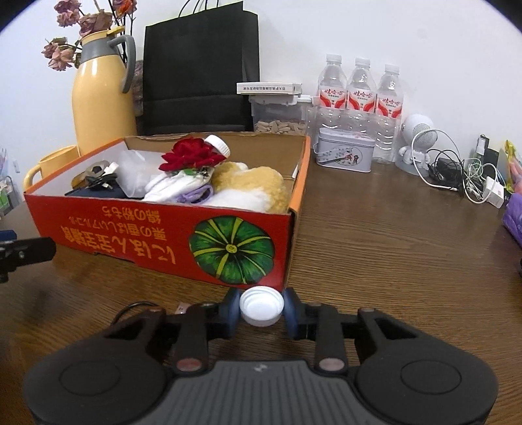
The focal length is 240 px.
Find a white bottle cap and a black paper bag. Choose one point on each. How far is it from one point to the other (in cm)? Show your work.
White bottle cap: at (261, 306), depth ≈ 11.7 cm
Black paper bag: at (199, 69), depth ≈ 39.8 cm
Offset across the image ≈ 39.4 cm
Depth offset = 39.8 - 11.7 = 28.1 cm
Straight-line distance = √(offset across the image² + depth offset²) = √(39.4² + 28.1²) = 48.4 cm
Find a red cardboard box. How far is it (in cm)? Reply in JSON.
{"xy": [137, 242], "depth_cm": 17.7}
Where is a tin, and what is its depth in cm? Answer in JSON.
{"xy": [346, 154], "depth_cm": 40.5}
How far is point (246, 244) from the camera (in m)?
0.154
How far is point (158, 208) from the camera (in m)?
0.151
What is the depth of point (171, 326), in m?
0.085
